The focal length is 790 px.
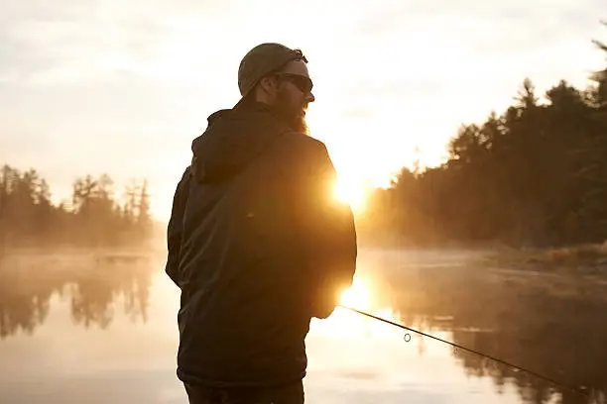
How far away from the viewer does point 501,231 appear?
179 ft

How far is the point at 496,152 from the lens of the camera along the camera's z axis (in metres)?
51.8

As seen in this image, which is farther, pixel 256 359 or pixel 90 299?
pixel 90 299

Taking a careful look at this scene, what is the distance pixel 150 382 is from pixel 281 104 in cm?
622

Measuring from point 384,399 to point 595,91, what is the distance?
39.1 metres

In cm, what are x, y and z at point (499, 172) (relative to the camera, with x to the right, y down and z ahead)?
(1295, -193, 5194)

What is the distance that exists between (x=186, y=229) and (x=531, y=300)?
49.2ft

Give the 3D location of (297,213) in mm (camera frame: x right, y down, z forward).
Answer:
(-20, 35, 2400)

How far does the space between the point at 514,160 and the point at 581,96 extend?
5.73 m

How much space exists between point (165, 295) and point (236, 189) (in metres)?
18.5

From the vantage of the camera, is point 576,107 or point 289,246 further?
point 576,107

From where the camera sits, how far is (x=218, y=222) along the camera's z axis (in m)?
2.45

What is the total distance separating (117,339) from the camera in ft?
38.5

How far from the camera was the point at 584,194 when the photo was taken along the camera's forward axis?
42188mm

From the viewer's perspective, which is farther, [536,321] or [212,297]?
[536,321]

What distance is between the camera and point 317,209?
2395 millimetres

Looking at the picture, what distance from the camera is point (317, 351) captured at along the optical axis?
419 inches

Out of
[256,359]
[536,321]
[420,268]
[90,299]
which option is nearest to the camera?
[256,359]

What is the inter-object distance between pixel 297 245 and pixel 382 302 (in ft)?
46.4

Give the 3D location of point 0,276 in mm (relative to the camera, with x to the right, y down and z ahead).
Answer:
(-11857, 2930, 30734)

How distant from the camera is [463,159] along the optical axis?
2210 inches

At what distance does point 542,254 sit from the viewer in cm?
3747

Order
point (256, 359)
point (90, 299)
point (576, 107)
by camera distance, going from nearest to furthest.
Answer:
point (256, 359)
point (90, 299)
point (576, 107)
